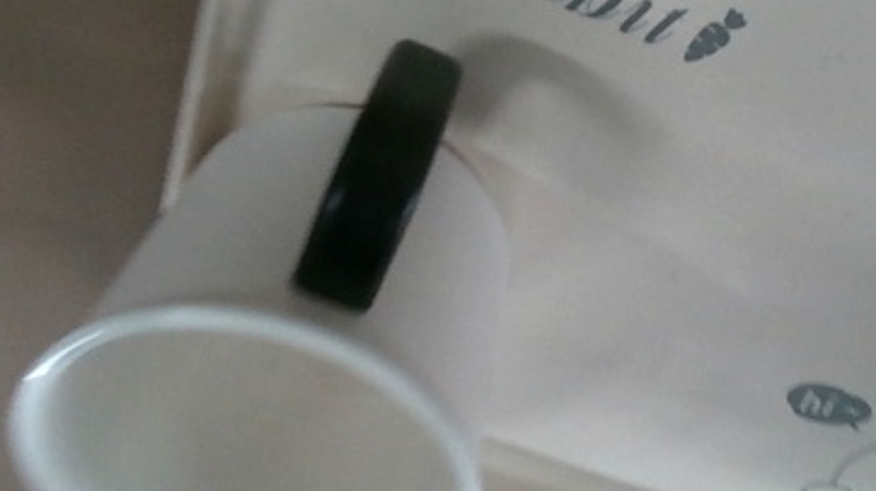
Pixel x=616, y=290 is 0.000 metres above the table.
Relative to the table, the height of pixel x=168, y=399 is 0.061 metres.
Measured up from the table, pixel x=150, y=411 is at 0.066 metres.
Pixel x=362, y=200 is 0.066 metres above the table.
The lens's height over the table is 0.209 metres.
